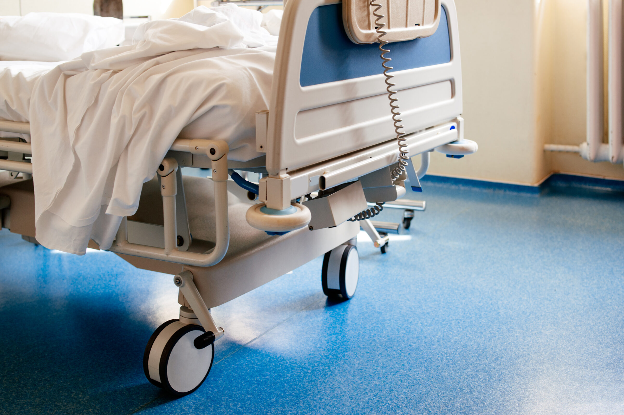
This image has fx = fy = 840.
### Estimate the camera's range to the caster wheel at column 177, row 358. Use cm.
159.1 centimetres

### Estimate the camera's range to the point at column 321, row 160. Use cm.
149.3 centimetres

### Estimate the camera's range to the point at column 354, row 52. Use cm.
153.6 centimetres

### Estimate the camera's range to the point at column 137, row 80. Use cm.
146.5 centimetres

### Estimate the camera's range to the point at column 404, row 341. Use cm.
184.2 centimetres

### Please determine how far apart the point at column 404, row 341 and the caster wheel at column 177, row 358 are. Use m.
0.523 metres

